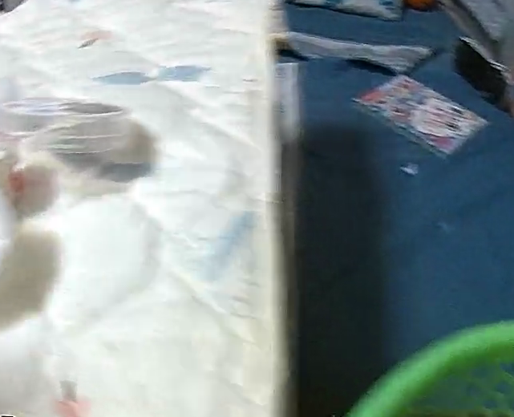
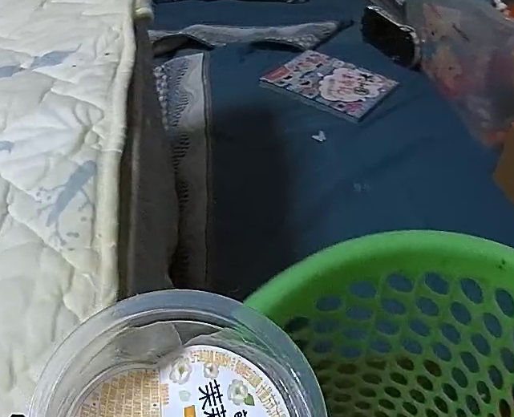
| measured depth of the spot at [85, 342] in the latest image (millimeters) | 107 |
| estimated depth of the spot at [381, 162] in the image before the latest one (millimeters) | 780 |
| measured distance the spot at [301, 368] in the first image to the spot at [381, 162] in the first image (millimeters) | 383 |
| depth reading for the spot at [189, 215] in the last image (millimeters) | 679 |
